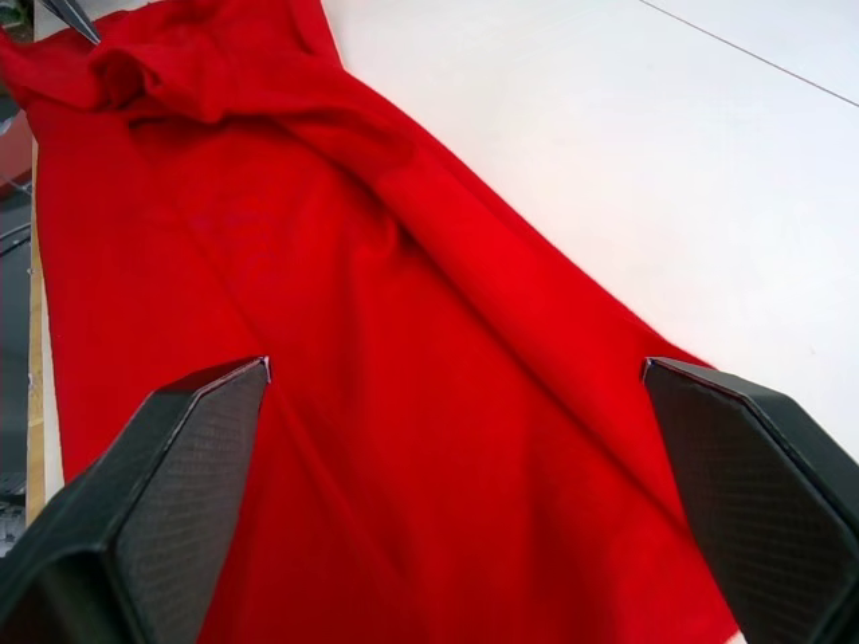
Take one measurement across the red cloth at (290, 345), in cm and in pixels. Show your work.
Real size ≈ 19.1 cm
Edge pixels: (56, 383), (607, 295)
Size in pixels = √((607 - 56)² + (383 - 295)²) = 558 px
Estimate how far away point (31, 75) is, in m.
0.278
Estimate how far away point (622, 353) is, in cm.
17.0
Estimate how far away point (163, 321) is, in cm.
18.7
